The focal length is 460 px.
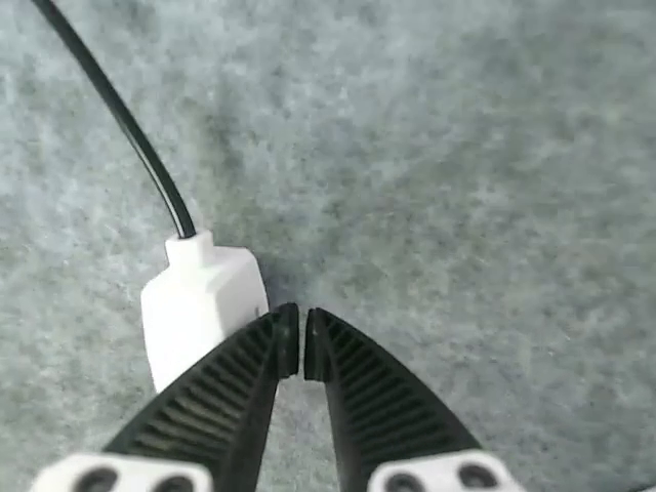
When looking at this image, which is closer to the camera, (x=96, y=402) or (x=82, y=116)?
(x=82, y=116)

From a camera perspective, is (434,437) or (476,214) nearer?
(434,437)

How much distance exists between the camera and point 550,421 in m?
0.152

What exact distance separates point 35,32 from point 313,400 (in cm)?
13.0

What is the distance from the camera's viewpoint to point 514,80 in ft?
0.392

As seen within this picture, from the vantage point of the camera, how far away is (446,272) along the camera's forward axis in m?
0.136

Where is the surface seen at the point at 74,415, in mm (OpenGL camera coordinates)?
(-82, -58, -154)

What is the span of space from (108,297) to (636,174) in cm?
15.4

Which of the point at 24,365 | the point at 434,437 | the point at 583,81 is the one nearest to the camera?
the point at 434,437

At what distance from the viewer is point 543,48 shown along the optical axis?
0.117 meters

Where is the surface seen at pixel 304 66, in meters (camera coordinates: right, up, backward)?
(-0.005, 0.044, -0.119)

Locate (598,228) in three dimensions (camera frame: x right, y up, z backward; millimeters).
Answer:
(77, 4, -132)

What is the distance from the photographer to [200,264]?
0.372 feet

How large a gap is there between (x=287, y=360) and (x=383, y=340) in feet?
0.131

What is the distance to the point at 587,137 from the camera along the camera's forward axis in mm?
124

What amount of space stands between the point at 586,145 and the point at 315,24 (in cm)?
7.8

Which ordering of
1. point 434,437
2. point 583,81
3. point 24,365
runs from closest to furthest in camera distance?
point 434,437 < point 583,81 < point 24,365

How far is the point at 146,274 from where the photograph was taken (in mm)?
138

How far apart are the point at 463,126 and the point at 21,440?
0.568 feet

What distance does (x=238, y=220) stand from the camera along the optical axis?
0.433ft

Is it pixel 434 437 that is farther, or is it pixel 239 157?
pixel 239 157

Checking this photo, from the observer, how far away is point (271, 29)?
116 millimetres

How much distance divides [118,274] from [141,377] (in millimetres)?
36
